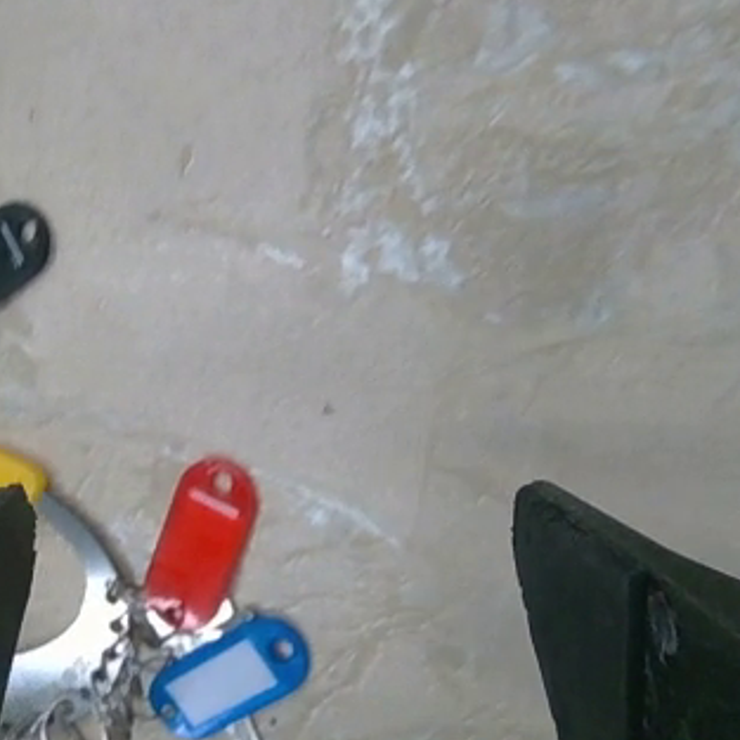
1. The blue key at pixel (211, 686) doesn't move. Which direction in the frame, up or down, does the red key at pixel (211, 518) have to travel to reach it?
down
2. To be centred horizontally in the shot, must the blue key at pixel (211, 686) move to the right or to the left?
right
3. Is the blue key at pixel (211, 686) less than 2 inches in width?
Yes
4. Is the red key at pixel (211, 518) narrow enough to fit between fingers with a 2 inches opening?
Yes
